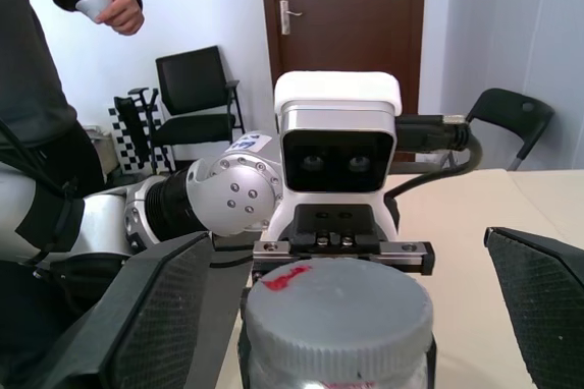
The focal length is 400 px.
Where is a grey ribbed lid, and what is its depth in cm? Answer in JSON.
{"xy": [331, 320], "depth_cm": 8.0}
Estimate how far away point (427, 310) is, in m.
0.088
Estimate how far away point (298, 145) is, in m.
0.149
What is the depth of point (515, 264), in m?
0.091
